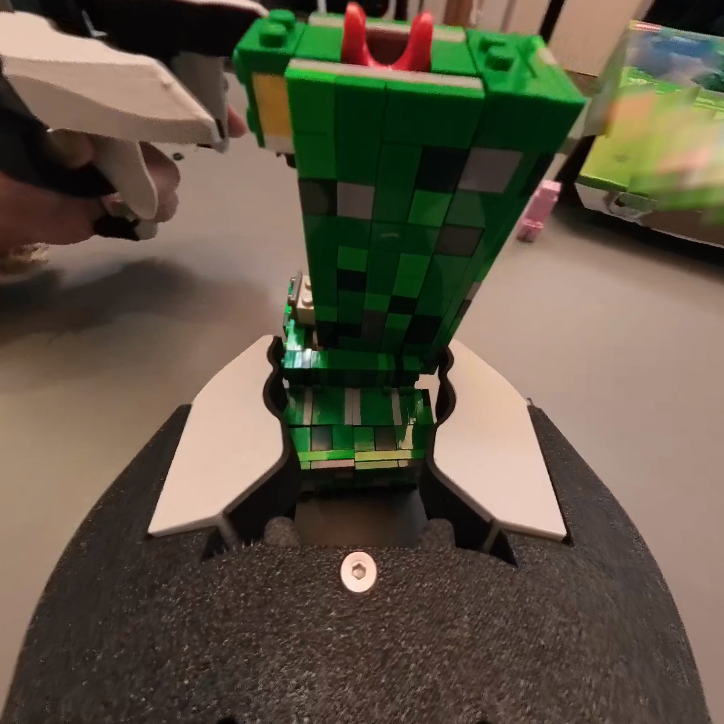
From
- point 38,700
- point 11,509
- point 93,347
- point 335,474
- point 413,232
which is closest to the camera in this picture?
point 38,700

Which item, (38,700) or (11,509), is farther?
(11,509)

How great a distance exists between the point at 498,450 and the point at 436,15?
3.97 m

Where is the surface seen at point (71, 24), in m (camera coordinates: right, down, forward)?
(-0.121, -0.140, 0.126)

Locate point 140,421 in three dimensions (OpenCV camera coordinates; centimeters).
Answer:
(-12.0, 3.2, 16.5)

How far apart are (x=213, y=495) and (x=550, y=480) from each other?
0.07 metres

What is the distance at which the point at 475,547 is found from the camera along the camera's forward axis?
67 mm

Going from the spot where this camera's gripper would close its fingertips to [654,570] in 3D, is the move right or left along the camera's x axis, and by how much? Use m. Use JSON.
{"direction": "right", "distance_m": 0.051}

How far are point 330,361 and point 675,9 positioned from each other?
4.09 m

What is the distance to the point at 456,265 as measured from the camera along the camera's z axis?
79 mm

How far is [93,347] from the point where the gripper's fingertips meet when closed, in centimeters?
17.2

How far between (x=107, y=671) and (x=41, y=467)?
6.61 inches

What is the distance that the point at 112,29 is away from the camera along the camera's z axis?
12.6cm

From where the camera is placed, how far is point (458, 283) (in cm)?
8.4

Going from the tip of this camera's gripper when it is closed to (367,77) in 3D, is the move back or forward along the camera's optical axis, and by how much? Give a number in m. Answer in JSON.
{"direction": "back", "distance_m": 0.094}

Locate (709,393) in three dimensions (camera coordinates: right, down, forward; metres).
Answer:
(0.217, 0.019, 0.189)

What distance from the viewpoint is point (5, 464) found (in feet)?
0.49

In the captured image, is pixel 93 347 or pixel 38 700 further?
pixel 93 347

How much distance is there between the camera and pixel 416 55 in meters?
0.06

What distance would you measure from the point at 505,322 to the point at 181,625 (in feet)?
0.72

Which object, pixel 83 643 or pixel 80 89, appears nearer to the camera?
pixel 83 643

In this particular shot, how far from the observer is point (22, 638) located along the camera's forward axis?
0.388 feet

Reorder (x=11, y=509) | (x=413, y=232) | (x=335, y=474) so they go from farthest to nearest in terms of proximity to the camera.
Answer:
(x=11, y=509)
(x=335, y=474)
(x=413, y=232)

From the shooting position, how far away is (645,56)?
289 millimetres

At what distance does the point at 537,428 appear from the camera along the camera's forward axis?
8.2 centimetres

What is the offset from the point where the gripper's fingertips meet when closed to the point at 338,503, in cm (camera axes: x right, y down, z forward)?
(-1.2, 7.8, 0.5)

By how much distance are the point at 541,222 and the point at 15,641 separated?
1.261ft
